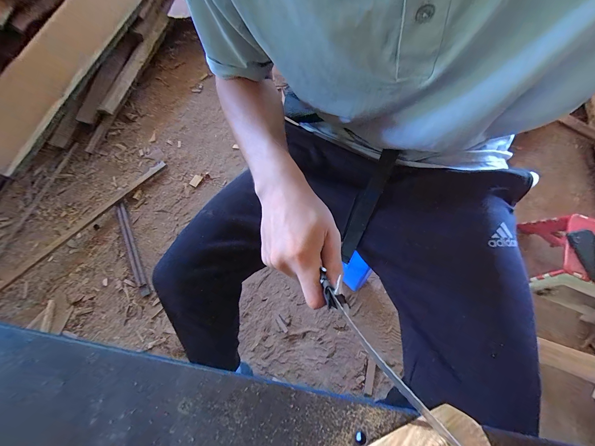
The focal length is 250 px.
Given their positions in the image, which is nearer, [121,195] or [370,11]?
[370,11]

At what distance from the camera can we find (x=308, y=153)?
1.406ft

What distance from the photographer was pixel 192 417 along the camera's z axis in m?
0.154

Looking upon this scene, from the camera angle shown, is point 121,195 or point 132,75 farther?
point 132,75

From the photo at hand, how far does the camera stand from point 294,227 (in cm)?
23.3

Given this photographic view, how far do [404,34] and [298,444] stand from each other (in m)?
0.294

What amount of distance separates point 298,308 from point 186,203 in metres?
0.611

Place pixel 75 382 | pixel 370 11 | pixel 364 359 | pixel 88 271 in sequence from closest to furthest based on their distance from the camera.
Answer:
1. pixel 75 382
2. pixel 370 11
3. pixel 364 359
4. pixel 88 271

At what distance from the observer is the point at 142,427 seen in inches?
6.00

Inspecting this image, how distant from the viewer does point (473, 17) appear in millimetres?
180

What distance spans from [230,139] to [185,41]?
57.5 cm

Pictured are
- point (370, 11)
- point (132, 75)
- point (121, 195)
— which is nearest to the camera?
point (370, 11)

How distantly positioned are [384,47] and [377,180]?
0.197 meters

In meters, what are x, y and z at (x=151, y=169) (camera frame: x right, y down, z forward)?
(-0.623, -0.227, 1.077)

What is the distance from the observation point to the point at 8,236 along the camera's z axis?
0.984 metres

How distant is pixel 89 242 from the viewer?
38.29 inches

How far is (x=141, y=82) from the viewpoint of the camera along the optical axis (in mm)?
1187

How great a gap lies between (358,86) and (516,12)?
0.411ft

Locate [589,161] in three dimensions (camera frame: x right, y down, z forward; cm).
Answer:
(117.2, -24.6, 101.5)

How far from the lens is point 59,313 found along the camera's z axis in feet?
2.901

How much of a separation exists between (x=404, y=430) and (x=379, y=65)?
27.8cm

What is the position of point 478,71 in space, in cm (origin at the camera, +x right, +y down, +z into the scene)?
(15.3, -12.8, 21.2)
